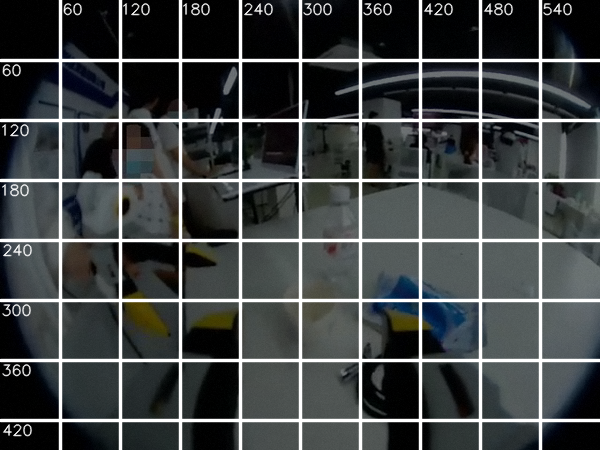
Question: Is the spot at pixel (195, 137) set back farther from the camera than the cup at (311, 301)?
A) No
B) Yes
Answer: B)

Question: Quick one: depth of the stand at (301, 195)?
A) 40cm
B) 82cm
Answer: B)

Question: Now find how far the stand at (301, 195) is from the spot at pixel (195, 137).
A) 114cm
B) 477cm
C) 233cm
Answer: B)

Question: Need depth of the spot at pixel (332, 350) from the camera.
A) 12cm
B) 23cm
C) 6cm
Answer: B)

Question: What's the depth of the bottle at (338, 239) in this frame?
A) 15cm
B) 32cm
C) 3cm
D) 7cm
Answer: B)

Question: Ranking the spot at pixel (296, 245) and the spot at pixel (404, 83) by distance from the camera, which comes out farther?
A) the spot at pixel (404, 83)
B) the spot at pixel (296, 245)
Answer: A)

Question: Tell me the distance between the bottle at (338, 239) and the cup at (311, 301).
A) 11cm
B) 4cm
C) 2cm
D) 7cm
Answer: A)

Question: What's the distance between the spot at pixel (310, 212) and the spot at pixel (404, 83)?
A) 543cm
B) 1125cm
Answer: A)

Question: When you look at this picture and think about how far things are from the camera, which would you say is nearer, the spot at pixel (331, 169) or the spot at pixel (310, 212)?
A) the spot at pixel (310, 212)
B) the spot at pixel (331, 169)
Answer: A)

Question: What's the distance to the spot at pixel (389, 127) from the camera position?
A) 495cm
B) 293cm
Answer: A)

